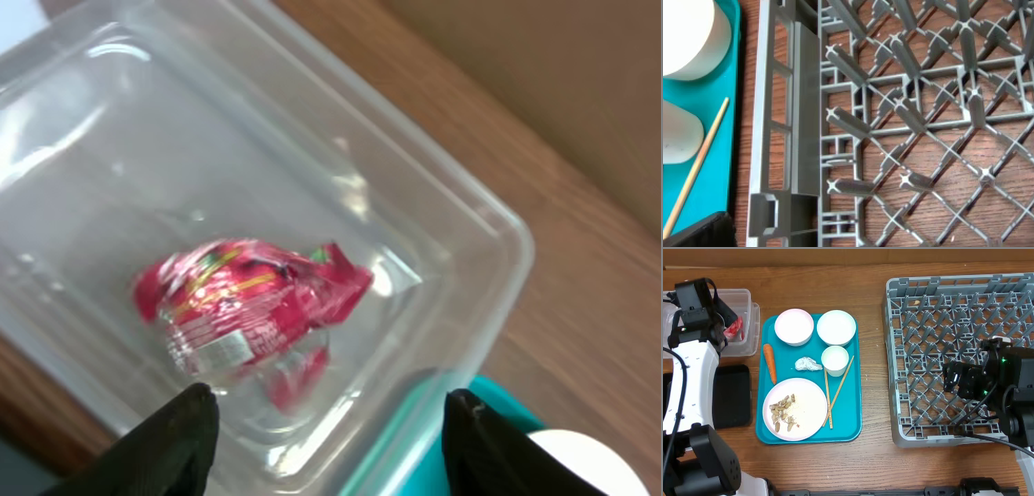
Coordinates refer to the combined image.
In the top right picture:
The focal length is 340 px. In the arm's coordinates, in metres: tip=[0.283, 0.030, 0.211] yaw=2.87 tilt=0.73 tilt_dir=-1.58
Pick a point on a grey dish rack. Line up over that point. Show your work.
Grey dish rack: pixel (986, 76)
Spot straight below the gripper: (953, 211)
Error right in the image: about 0.033 m
Error up in the image: about 0.118 m
Image right, in the arm's axes = (cos(yaw), sin(yaw)) = (cos(2.87), sin(2.87)) = (-0.963, 0.268)
Image up, in the arm's axes = (-sin(yaw), cos(yaw)) = (-0.268, -0.963)
Move = error right * image right + error up * image up = 0.033 * (-0.963, 0.268) + 0.118 * (-0.268, -0.963) = (-0.063, -0.105) m
Target = tip + move = (0.283, 0.030) + (-0.063, -0.105) = (0.220, -0.075) m
Length of the move = sqrt((-0.063)^2 + (-0.105)^2) = 0.122 m
Lined up before the move (within 0.02 m)? 0.122 >= 0.02, so no
